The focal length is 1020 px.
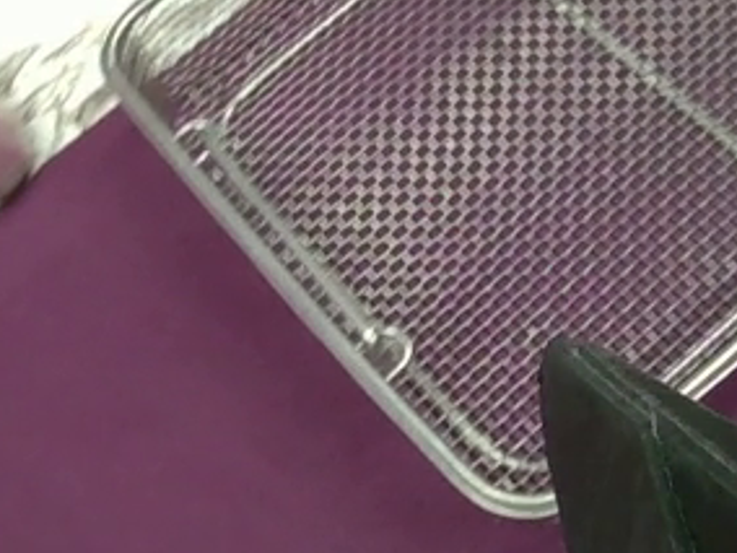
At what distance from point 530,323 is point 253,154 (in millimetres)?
139

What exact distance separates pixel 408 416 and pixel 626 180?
14.5 centimetres

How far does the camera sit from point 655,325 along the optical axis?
38.2 cm

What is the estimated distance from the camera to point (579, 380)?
135 mm

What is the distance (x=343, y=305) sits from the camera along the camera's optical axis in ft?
1.105

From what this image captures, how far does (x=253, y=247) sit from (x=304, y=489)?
0.320 ft

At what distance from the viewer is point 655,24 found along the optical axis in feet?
1.389

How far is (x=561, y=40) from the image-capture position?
0.429m

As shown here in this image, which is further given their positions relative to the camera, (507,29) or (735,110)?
(507,29)

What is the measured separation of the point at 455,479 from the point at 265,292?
0.132 metres

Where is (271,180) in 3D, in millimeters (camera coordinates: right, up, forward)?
(-42, 41, 431)

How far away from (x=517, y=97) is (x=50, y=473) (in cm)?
24.4

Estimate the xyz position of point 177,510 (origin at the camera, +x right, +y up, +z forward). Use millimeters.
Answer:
(-74, -89, 389)

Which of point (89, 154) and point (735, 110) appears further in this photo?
point (89, 154)

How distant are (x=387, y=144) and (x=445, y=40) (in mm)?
54

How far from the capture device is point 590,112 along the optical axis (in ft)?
1.363

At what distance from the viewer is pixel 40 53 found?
1.571ft

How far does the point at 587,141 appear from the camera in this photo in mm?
411

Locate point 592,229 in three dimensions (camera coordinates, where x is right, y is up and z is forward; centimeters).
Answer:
(8.6, 1.8, 39.9)

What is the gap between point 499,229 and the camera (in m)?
0.405
